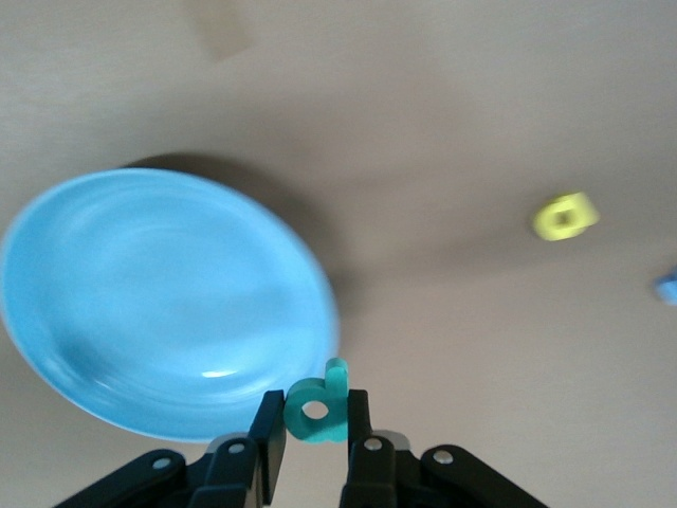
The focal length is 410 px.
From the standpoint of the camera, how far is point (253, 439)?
0.123 meters

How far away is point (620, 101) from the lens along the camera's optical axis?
0.696ft

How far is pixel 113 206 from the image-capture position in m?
0.233

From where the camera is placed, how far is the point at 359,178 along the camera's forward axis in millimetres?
231

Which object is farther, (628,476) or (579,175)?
(628,476)

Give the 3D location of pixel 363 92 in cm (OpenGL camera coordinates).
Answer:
(1.1, 8.6, -21.1)

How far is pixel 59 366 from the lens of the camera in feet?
0.879

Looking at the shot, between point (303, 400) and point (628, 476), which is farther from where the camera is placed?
point (628, 476)

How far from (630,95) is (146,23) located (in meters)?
0.247

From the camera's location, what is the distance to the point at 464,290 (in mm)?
264

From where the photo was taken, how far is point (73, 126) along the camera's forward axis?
219 millimetres

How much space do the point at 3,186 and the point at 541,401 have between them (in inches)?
15.11

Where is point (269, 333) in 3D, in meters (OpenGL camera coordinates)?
(-0.048, -0.050, -0.273)

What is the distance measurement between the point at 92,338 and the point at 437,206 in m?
0.241

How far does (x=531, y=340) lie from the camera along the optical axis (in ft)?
0.923

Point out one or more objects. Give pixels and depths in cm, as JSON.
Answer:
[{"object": "blue plate", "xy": [159, 302], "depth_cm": 26.4}]

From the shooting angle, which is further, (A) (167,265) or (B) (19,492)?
(B) (19,492)

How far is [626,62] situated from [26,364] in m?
0.420
